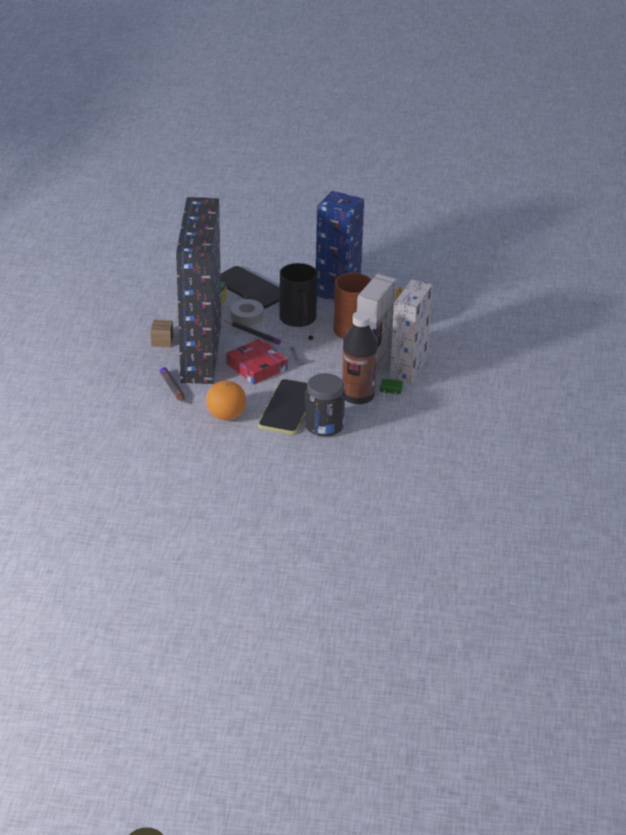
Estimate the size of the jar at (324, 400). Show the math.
Actual span ≈ 11.0 cm
Opposite edges: (323, 436), (326, 374)
Apparent span = √((326 − 323)² + (436 − 374)²) = 62 px
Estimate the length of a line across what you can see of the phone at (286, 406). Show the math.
Actual span ≈ 6.7 cm
Opposite edges: (268, 403), (304, 409)
Apparent span = √((304 − 268)² + (409 − 403)²) = 36 px
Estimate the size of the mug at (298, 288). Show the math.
Actual span ≈ 12.3 cm
Opposite edges: (297, 326), (299, 263)
Apparent span = √((299 − 297)² + (326 − 263)²) = 63 px
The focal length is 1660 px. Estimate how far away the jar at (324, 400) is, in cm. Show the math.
Distance from the camera = focal length × actual span ÷ apparent span = 1660 × 11.0 ÷ 62 = 294.5 cm
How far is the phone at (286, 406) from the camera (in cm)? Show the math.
Distance from the camera = focal length × actual span ÷ apparent span = 1660 × 6.7 ÷ 36 = 308.9 cm
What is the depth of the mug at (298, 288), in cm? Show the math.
Distance from the camera = focal length × actual span ÷ apparent span = 1660 × 12.3 ÷ 63 = 324.1 cm
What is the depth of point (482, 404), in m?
3.005
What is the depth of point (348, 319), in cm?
313.1
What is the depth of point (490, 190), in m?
3.634
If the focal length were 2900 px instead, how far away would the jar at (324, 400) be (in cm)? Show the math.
Distance from the camera = focal length × actual span ÷ apparent span = 2900 × 11.0 ÷ 62 = 514.5 cm
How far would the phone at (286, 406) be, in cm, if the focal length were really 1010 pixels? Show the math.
Distance from the camera = focal length × actual span ÷ apparent span = 1010 × 6.7 ÷ 36 = 188.0 cm
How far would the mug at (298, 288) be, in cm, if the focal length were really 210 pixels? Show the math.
Distance from the camera = focal length × actual span ÷ apparent span = 210 × 12.3 ÷ 63 = 41.0 cm
